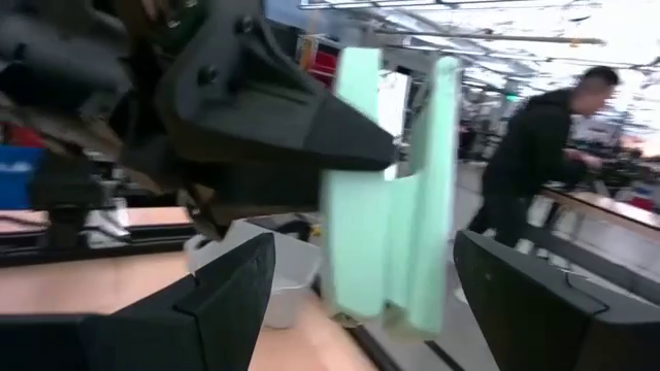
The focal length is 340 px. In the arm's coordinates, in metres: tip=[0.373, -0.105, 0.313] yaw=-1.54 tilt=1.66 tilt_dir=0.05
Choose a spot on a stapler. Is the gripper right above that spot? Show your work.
Stapler: pixel (397, 186)
Spot straight below the gripper: (364, 244)
Error right in the image ≈ 0.010 m
Error up in the image ≈ 0.017 m
Image right, in the arm's axes = (cos(yaw), sin(yaw)) = (cos(-1.54), sin(-1.54)) = (0.031, -1.000)
Image up, in the arm's axes = (-sin(yaw), cos(yaw)) = (1.000, 0.031)
Move = error right * image right + error up * image up = 0.010 * (0.031, -1.000) + 0.017 * (1.000, 0.031) = (0.017, -0.009) m
Goal = tip + move = (0.373, -0.105) + (0.017, -0.009) = (0.390, -0.114) m
Distance to move = sqrt(0.017^2 + (-0.009)^2) = 0.019 m
Lined up (within 0.02 m)? 0.019 < 0.02, so yes
